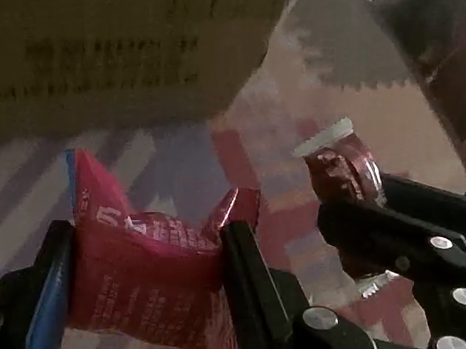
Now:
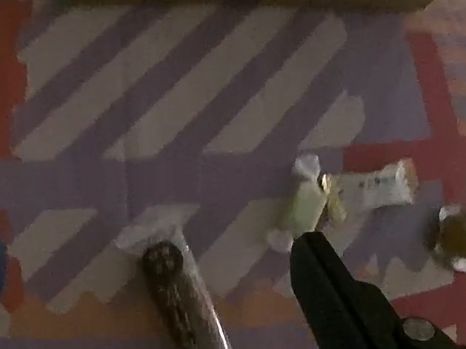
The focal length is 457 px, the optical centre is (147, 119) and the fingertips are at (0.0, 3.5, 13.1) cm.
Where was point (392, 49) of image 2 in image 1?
[198, 151]
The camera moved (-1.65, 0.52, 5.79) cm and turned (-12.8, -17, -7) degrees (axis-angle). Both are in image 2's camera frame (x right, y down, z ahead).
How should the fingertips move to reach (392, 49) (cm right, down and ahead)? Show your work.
Match in image 1: (198, 151)
Lens distortion: too large to triangulate
Depth by eye ≈ 25.5 cm
Right of the camera ≈ 15.4 cm
Down from the camera ≈ -4.4 cm
From the fingertips = (right, down, depth) − fingertips = (15.4, -4.4, 25.5) − (0.0, 3.5, 13.1) = (15.4, -7.9, 12.4) cm
If I closed now, would that point be between the fingertips? no
